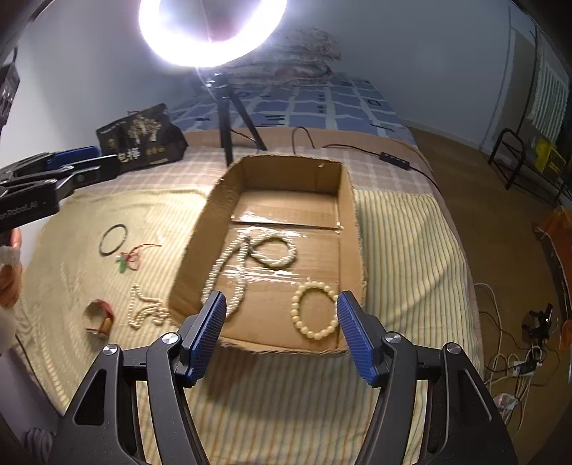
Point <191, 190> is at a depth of 368 mm.
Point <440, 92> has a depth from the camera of 1025 mm.
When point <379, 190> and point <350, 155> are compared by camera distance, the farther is point <350, 155>.
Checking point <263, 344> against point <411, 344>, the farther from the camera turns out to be point <263, 344>.
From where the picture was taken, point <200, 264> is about 239 mm away.
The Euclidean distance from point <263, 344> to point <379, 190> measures 306 mm.
